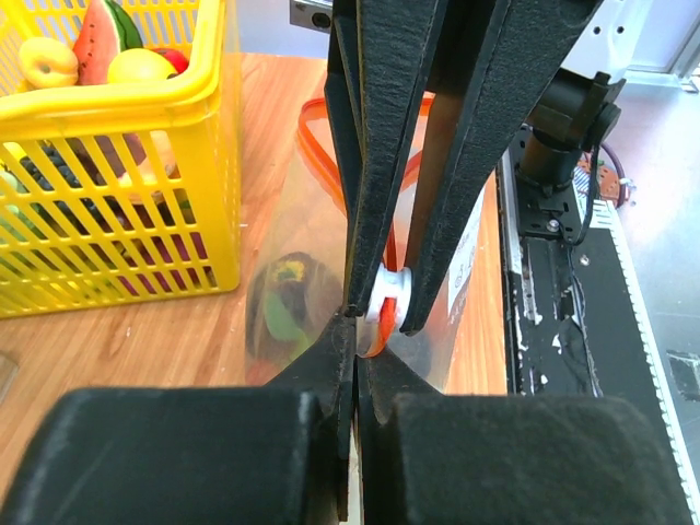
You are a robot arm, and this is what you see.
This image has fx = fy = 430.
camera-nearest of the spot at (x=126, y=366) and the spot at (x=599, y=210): the spot at (x=126, y=366)
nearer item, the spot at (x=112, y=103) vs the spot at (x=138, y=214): the spot at (x=112, y=103)
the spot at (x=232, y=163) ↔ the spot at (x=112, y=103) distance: 0.198 meters
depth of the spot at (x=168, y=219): 0.324 meters
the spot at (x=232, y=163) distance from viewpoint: 0.411 meters
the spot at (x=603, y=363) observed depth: 0.385 meters
